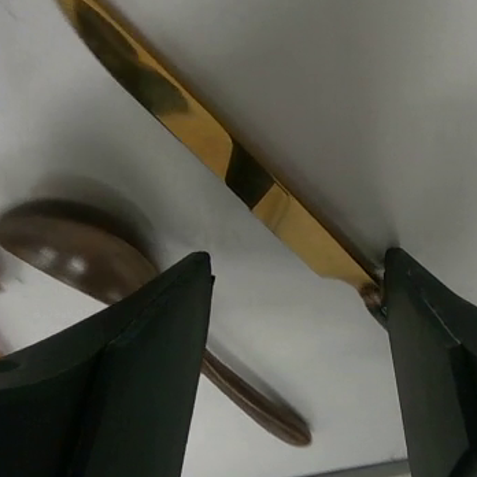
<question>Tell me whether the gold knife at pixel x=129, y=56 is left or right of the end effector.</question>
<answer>Left</answer>
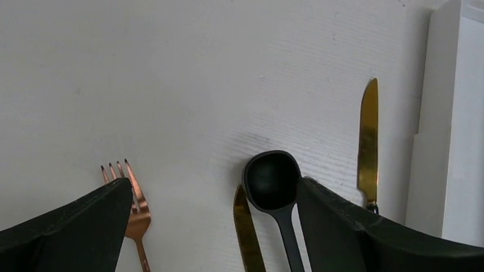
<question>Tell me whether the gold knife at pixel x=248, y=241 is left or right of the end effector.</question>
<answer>Right</answer>
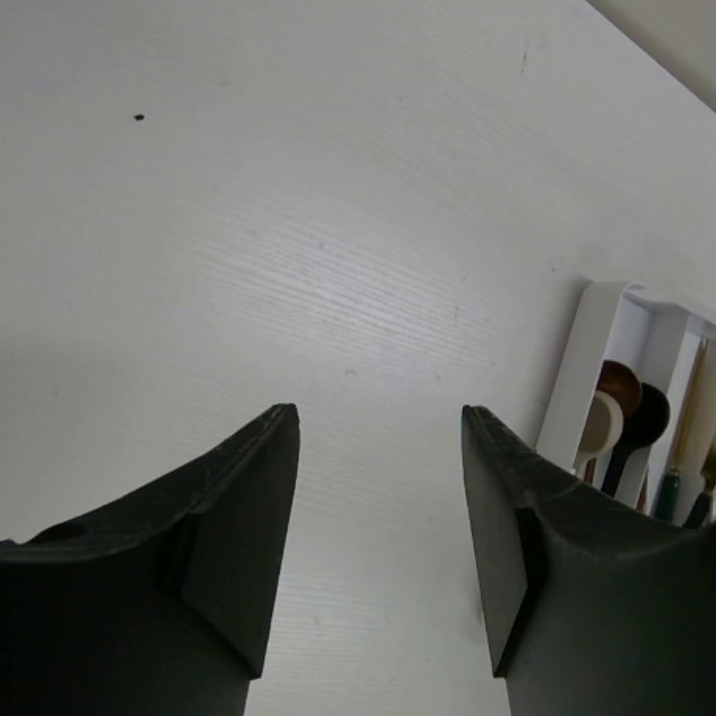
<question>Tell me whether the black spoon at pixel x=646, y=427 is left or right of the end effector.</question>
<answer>Right</answer>
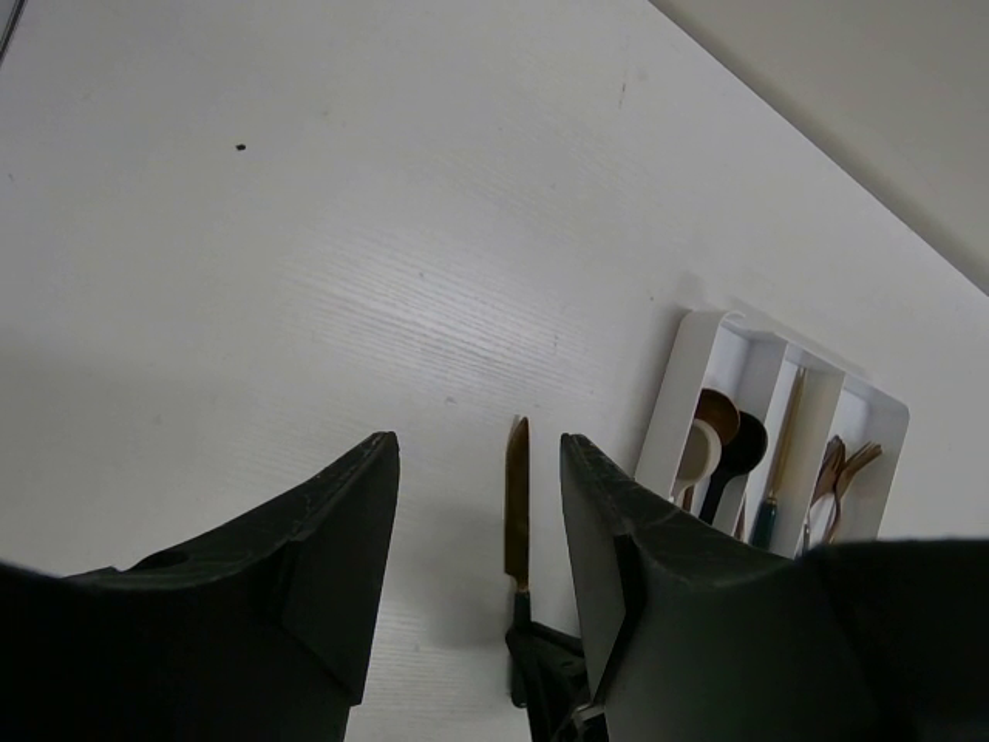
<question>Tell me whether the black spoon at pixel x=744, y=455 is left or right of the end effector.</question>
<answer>Right</answer>
